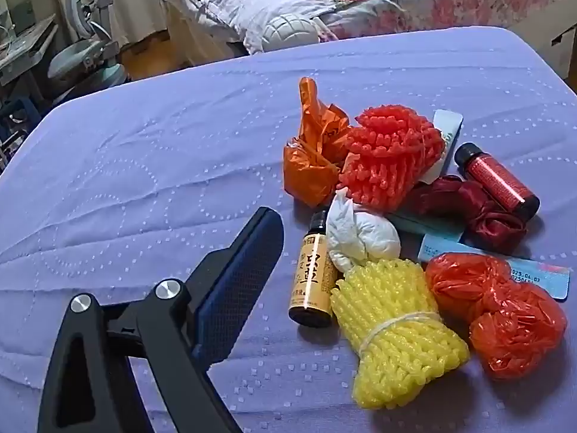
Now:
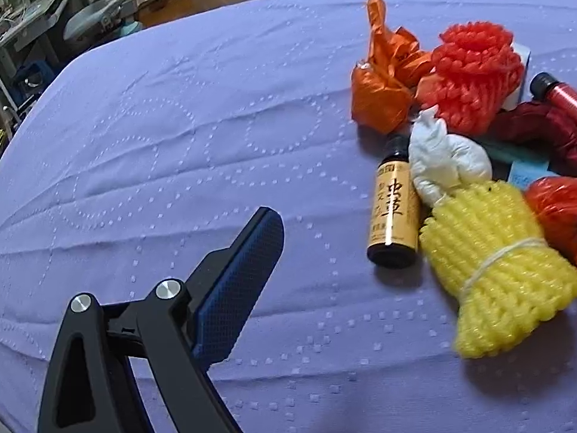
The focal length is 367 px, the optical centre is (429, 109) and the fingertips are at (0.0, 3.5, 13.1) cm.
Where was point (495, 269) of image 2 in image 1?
[381, 337]
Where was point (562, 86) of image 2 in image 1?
[483, 156]
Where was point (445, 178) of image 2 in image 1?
[354, 252]
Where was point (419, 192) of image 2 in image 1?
[334, 263]
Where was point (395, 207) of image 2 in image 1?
[312, 275]
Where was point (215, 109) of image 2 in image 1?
[175, 174]
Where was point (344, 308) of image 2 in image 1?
[273, 358]
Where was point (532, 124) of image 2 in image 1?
[443, 200]
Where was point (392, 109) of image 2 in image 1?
[317, 185]
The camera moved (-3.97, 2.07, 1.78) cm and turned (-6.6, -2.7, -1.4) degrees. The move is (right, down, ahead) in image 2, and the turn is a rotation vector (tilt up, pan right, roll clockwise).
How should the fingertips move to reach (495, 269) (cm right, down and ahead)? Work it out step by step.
Same point in image 1: (381, 337)
Lens distortion: too large to triangulate
Estimated depth: about 12.3 cm
Right of the camera: about 2.4 cm
Down from the camera: about 5.8 cm
Offset = (right, down, depth) - fingertips = (2.4, 5.8, 12.3) - (0.0, 3.5, 13.1) = (2.4, 2.3, -0.8) cm
Between the fingers? no
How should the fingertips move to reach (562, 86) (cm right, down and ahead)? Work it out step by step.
Same point in image 1: (483, 156)
Lens distortion: too large to triangulate
Estimated depth: about 22.9 cm
Right of the camera: about 8.7 cm
Down from the camera: about -1.5 cm
Offset = (right, down, depth) - fingertips = (8.7, -1.5, 22.9) - (0.0, 3.5, 13.1) = (8.7, -5.0, 9.8) cm
Between the fingers? no
